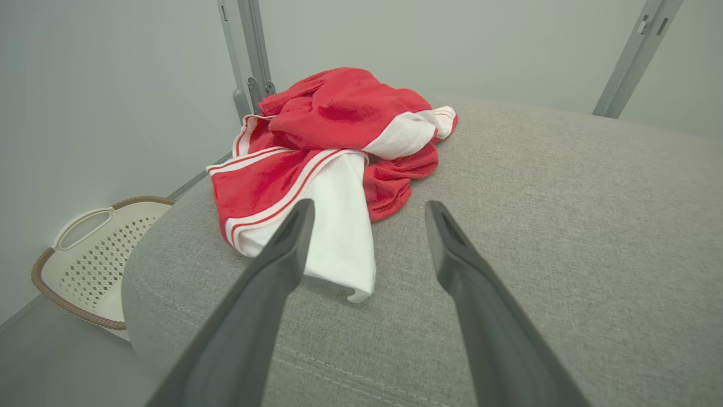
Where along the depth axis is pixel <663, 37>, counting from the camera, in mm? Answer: 573 mm
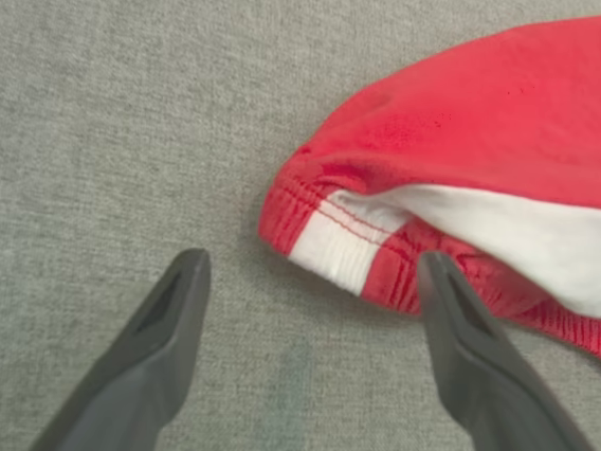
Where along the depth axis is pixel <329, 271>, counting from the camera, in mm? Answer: 124 mm
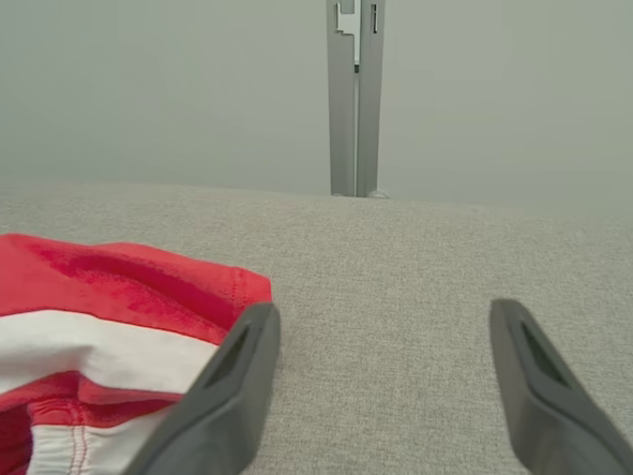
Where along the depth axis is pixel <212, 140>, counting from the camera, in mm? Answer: 831 mm
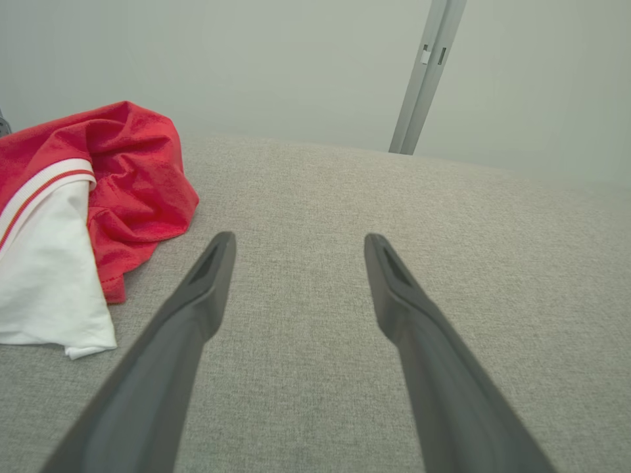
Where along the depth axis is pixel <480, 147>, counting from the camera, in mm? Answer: 858 mm
